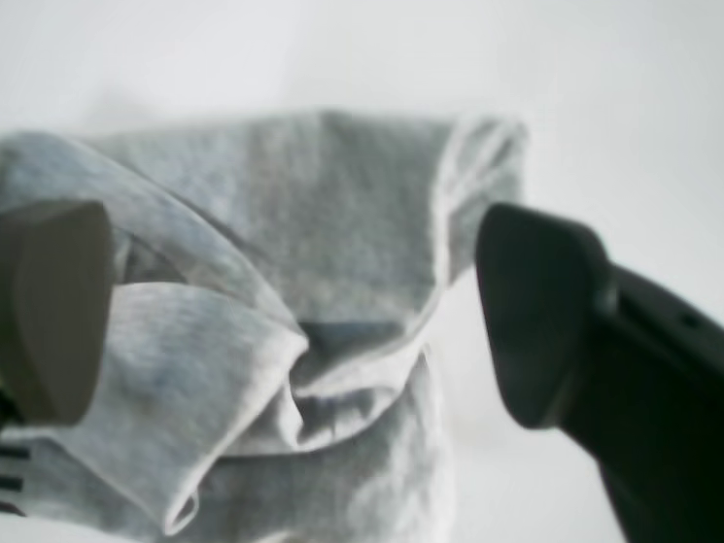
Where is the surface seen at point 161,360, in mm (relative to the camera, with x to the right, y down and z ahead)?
(-80, 36, 204)

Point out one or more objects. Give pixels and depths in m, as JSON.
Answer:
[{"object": "bunched hem", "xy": [347, 460], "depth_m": 0.213}]

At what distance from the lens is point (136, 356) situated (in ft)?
0.67

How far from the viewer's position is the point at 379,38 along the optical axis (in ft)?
0.71

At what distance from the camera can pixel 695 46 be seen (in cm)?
20.2

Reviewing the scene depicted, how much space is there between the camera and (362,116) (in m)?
0.22

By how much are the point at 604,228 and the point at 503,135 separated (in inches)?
1.95

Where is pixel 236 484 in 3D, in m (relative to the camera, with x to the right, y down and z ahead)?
(-0.053, 0.090, 0.220)

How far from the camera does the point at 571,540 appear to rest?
0.21 meters

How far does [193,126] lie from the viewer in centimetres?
22.8

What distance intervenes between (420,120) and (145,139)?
4.80 inches

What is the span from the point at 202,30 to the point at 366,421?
0.598 feet

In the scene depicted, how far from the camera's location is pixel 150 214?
0.724 feet

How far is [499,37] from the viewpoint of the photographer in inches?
8.31

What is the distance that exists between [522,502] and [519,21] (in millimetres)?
183
